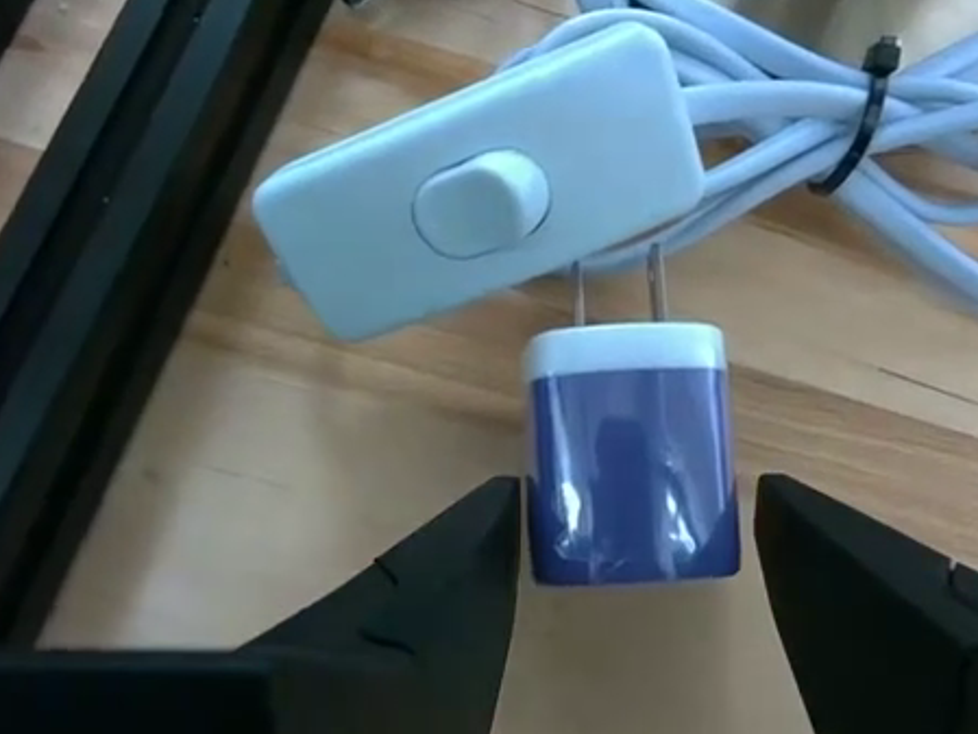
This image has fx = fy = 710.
| the black frame rail at 75,306 offset left or right of the jaws | 8.6 centimeters left |
| axial distance tip to the black frame rail at 75,306 | 0.6 centimeters |
| vertical gripper jog to the black frame rail at 75,306 in wrist frame | 2.9 centimeters up |
